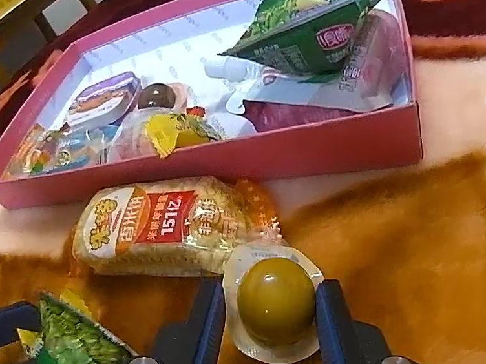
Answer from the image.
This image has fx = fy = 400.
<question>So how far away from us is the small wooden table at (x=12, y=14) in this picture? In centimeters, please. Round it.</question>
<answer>100 centimeters</answer>
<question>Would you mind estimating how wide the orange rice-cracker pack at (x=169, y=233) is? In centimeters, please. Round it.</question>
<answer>4 centimeters</answer>
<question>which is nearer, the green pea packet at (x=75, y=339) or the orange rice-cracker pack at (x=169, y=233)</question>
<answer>The green pea packet</answer>
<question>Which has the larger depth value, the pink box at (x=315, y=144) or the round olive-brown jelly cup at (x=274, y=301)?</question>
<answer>The pink box</answer>
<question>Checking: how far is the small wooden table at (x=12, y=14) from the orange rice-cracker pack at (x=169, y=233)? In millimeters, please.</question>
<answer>1308 millimeters</answer>
